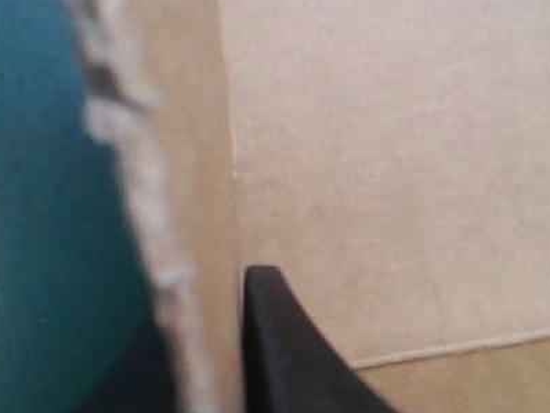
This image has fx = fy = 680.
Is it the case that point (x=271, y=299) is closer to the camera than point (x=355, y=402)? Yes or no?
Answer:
no
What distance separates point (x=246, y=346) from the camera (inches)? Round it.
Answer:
4 inches
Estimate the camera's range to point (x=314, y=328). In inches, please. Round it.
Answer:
4 inches
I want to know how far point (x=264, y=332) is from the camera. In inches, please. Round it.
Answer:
4 inches
